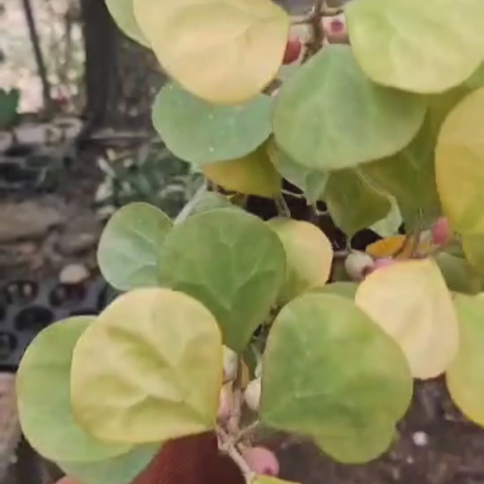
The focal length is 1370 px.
To pick up the green leaf at (334, 377), how wide is it across?
(1) 72 millimetres
(2) 36 millimetres
2
Check whether the yellow leaf at (147, 369) measures more than 23 millimetres from side to side.
(1) No
(2) Yes
2
What's the depth to the yellow leaf at (147, 369)?
(1) 322 millimetres
(2) 197 millimetres
1
From this vantage point, how far off is the green leaf at (334, 377)?
(1) 146 millimetres
(2) 1535 millimetres
(3) 701 millimetres
(4) 320 millimetres
4
How far is the white unripe fruit at (230, 364) from me, looking through this camera?
(1) 555 millimetres
(2) 369 millimetres
2
